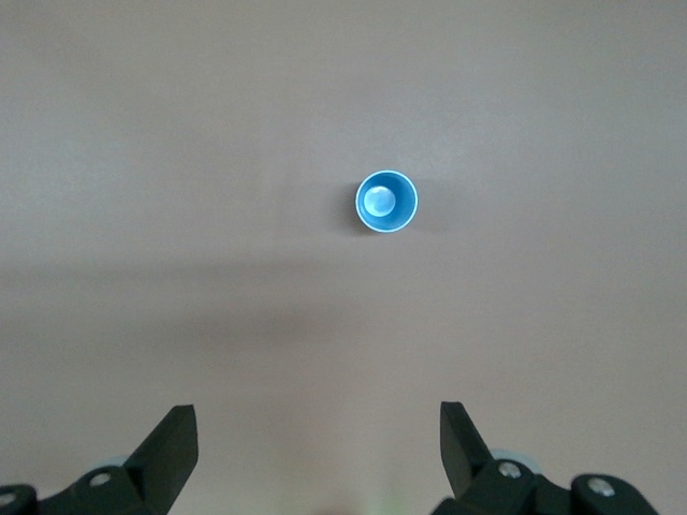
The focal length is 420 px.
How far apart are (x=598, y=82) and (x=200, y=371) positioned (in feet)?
2.48

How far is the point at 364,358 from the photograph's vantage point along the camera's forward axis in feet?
2.20

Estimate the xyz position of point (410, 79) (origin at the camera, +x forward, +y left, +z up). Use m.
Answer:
(0.608, -0.094, 0.264)

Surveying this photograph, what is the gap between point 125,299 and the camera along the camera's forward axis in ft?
2.15

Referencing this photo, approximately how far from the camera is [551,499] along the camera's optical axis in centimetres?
10.0

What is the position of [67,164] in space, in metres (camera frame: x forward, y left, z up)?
(0.626, 0.425, 0.144)

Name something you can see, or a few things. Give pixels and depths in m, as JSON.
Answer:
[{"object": "cup", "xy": [385, 202], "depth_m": 0.625}]

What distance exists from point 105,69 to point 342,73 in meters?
0.35

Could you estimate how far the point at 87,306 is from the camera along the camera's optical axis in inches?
25.91

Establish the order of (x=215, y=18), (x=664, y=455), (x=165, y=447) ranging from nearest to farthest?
1. (x=165, y=447)
2. (x=215, y=18)
3. (x=664, y=455)

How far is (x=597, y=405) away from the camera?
68.1cm

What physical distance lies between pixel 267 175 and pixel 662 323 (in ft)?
2.19

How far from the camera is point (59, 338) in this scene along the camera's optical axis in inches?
26.21

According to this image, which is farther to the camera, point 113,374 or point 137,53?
point 113,374

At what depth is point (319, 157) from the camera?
2.050ft

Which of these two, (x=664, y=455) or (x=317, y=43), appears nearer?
(x=317, y=43)

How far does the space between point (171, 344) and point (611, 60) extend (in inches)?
31.43

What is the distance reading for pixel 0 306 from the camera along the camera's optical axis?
65.8 centimetres
